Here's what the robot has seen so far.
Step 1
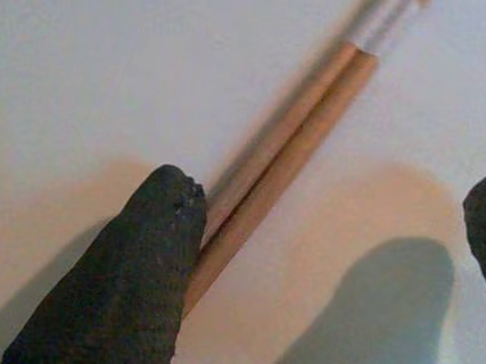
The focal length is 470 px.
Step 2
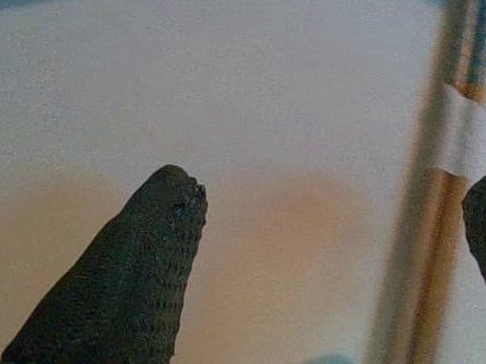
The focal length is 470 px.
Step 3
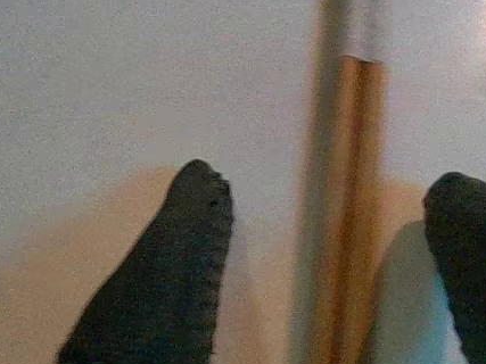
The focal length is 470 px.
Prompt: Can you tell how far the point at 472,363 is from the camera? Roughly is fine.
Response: 8 centimeters

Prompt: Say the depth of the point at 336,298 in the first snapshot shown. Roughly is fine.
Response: 11 centimeters

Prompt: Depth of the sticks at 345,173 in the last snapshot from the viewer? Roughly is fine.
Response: 11 centimeters

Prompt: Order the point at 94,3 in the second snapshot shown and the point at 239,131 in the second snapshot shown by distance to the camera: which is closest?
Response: the point at 239,131 in the second snapshot shown

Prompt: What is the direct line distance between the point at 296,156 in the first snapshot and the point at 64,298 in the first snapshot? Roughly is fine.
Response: 7 centimeters

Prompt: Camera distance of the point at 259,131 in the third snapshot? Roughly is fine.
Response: 12 centimeters

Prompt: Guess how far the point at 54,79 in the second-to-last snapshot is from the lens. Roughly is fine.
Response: 18 centimeters

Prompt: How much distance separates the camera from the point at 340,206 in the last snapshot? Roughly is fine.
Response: 11 centimeters

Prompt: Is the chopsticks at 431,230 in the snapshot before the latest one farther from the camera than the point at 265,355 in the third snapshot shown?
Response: yes

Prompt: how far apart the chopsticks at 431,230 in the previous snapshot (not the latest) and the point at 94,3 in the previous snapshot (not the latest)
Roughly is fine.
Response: 16 centimeters

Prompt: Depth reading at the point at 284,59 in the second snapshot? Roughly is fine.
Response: 17 centimeters

